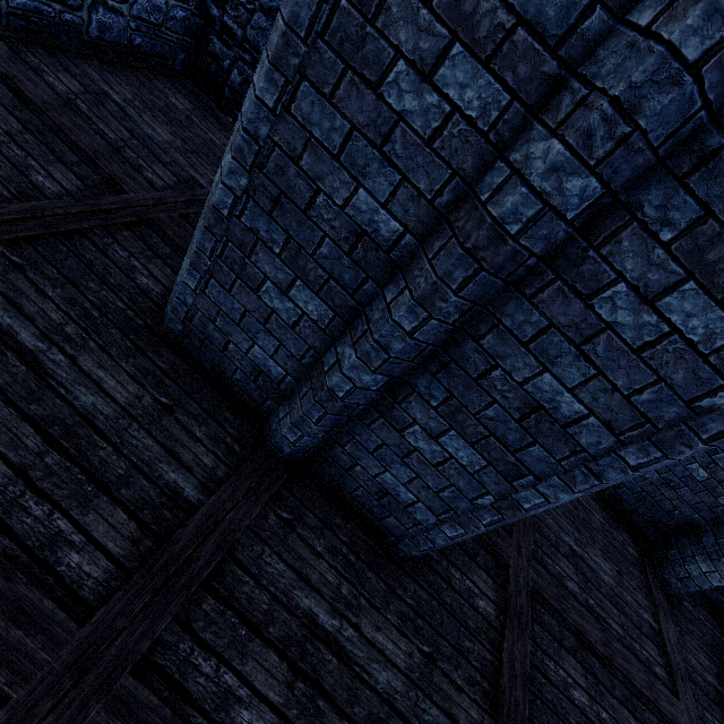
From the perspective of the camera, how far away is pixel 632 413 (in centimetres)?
200

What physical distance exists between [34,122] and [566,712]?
26.4 ft

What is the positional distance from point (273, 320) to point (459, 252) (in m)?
1.52

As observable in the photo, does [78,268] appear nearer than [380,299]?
No

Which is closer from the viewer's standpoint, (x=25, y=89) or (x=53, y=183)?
(x=53, y=183)

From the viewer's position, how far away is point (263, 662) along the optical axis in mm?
2344

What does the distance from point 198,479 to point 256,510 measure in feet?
1.66

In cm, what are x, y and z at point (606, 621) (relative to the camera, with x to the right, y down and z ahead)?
(315, 334, 466)

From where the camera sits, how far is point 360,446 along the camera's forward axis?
2.98 m

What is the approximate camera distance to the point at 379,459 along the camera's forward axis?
117 inches

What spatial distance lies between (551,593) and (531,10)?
5.28 m

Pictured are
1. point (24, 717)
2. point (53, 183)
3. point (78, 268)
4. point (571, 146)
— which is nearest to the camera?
point (571, 146)

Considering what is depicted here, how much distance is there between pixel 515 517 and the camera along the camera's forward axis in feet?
8.79

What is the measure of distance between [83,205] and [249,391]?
2.51m

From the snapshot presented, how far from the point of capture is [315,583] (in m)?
2.82

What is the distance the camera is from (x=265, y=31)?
19.7ft

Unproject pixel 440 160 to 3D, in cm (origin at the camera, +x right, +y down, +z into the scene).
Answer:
(40, -102, 183)

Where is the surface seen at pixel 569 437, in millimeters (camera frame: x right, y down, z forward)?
(1270, 460, 2215)

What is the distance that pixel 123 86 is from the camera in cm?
525

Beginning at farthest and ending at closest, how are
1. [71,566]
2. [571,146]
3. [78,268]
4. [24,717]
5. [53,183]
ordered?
1. [53,183]
2. [78,268]
3. [71,566]
4. [24,717]
5. [571,146]

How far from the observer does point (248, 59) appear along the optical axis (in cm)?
630

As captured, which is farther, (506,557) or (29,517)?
(506,557)

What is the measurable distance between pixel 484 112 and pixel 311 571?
126 inches
